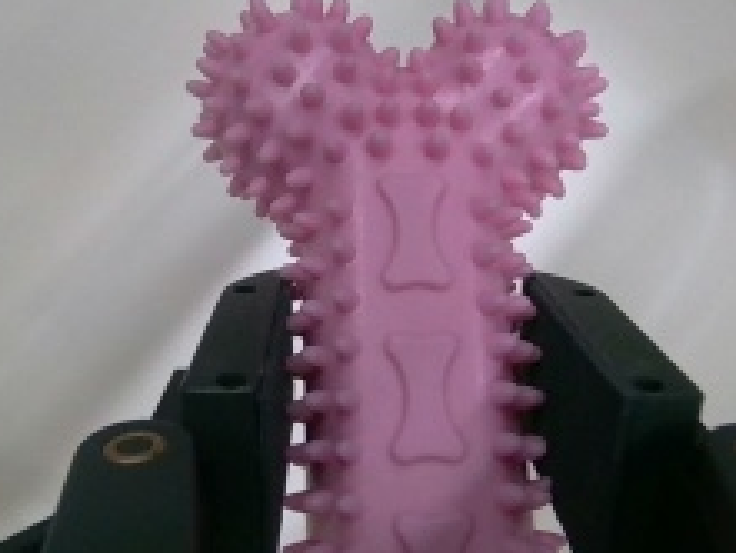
Query: Is the distance from the camera to the spot at (148,44) smaller than the distance from the camera to the pink bone-shaped chew toy located at (414,391)? (Y/N)
Result: N.
Query: What's the distance to the spot at (674,164) from the camera position? Tell me briefly.
Result: The depth is 9.6 inches.
Query: how far apart the spot at (447,531) and the spot at (631,384)
Tell me briefly.
Result: It comes to 1.0 inches.
Query: the spot at (614,271) or the spot at (631,384) nearer to camera
Tell me briefly.
Result: That's the spot at (631,384).
Query: Find which of the spot at (221,354) and the spot at (717,378) lies farther from the camera. Tell me briefly.
Result: I think the spot at (717,378).
